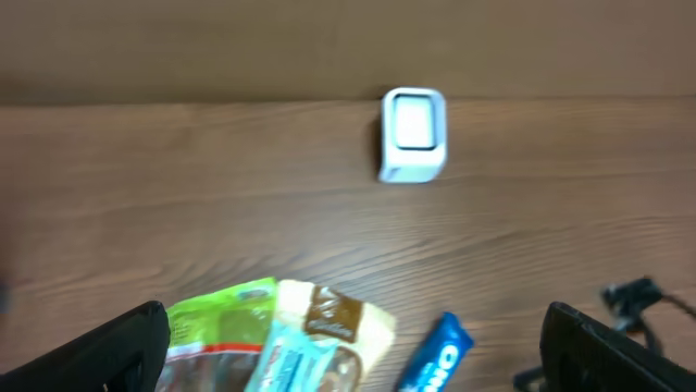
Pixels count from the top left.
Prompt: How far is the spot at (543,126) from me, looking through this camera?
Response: 0.657 metres

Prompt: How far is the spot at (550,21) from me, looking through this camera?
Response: 0.510 metres

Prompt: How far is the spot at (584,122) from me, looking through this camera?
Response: 0.678 metres

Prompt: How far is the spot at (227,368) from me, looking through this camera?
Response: 0.379 metres

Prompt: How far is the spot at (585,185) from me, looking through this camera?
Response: 0.620 metres

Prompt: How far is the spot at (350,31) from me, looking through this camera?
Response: 0.483 metres

